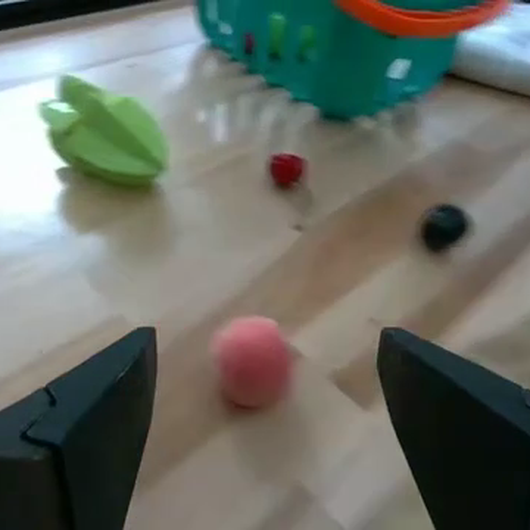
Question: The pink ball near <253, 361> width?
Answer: 2.8cm

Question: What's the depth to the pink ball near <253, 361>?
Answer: 16.8cm

